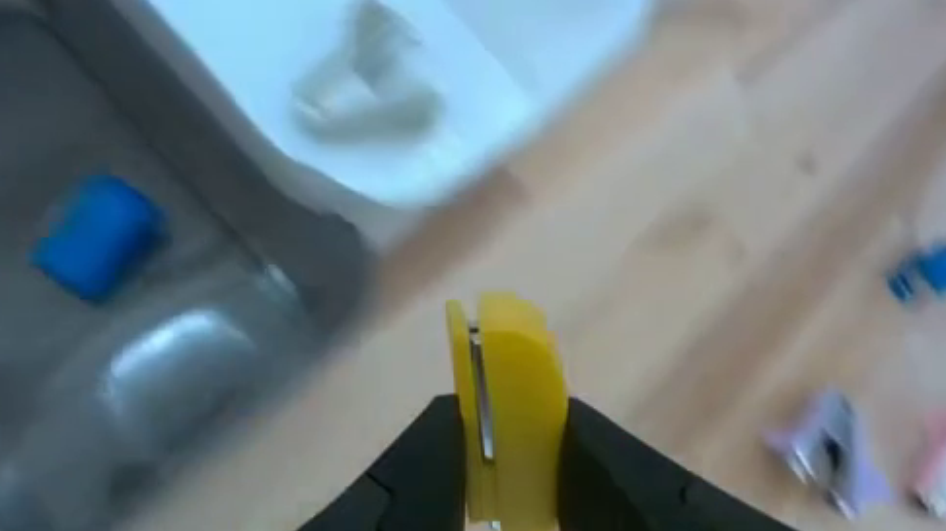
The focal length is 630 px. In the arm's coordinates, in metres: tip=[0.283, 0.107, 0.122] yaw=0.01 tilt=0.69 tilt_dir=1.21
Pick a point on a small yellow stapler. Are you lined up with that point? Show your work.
Small yellow stapler: at (505, 415)
Going straight down, the gripper lands at: (385, 464)
Offset right in the image: about -0.007 m, ignoring height (the point only appears right of the landing spot because of the viewpoint)
Offset up in the image: about -0.001 m
Image right, in the arm's axes = (cos(yaw), sin(yaw)) = (cos(0.01), sin(0.01)) = (1.000, 0.010)
Image up, in the arm's axes = (-sin(yaw), cos(yaw)) = (-0.010, 1.000)
Move = offset right * image right + offset up * image up = -0.007 * (1.000, 0.010) + (-0.001) * (-0.010, 1.000) = (-0.007, -0.001) m
Target = tip + move = (0.283, 0.107) + (-0.007, -0.001) = (0.276, 0.106) m
Length of the move = sqrt((-0.007)^2 + (-0.001)^2) = 0.007 m
Lined up (within 0.02 m)? 0.007 < 0.02, so yes
